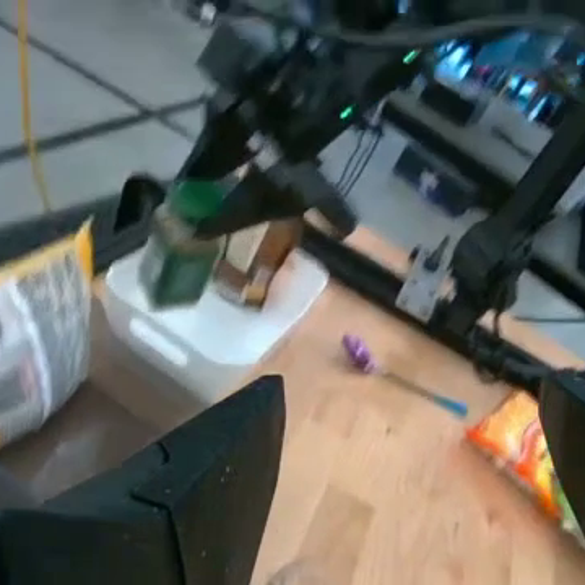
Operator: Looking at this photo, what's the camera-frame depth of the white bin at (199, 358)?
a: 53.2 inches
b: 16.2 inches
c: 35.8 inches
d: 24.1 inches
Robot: b
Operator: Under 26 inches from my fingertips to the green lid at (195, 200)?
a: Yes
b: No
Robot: a
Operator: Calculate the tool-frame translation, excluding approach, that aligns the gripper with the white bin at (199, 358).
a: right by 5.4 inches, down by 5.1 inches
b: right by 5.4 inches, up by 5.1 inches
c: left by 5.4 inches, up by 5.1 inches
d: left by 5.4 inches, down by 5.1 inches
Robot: d
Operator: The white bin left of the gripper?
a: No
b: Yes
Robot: b
